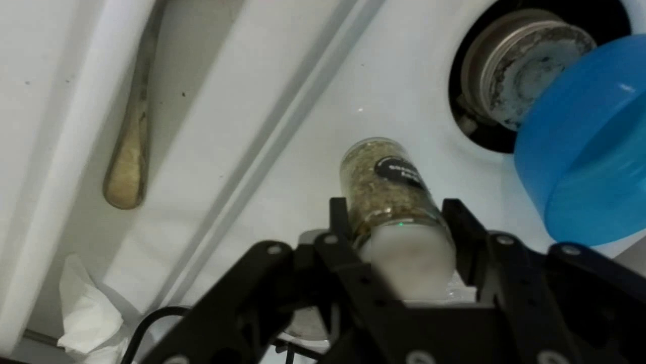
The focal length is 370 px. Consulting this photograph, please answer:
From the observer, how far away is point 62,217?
18.8cm

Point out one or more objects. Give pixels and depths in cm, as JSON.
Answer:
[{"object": "spoon", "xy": [128, 172], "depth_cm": 21.2}, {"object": "small spice bottle", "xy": [386, 190], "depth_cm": 15.6}]

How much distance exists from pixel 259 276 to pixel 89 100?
0.114m

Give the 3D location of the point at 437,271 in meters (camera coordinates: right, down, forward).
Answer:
(0.042, 0.033, 0.141)

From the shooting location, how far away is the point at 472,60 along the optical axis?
21.0 centimetres

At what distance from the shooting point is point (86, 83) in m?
0.152

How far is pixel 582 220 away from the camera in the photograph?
0.218 metres

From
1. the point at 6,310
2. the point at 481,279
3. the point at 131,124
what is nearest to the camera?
the point at 481,279

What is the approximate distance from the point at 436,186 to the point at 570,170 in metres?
0.083

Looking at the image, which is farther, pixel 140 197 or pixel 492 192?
pixel 492 192

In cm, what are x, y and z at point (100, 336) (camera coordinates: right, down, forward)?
(-15.7, 10.7, 25.8)

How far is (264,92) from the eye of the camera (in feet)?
0.645

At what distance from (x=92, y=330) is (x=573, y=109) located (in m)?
0.320

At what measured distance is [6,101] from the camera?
0.154 metres

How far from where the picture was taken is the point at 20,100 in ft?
0.505

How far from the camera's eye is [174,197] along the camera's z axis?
0.753 ft

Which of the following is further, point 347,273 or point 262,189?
point 262,189

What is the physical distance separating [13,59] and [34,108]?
0.020 metres
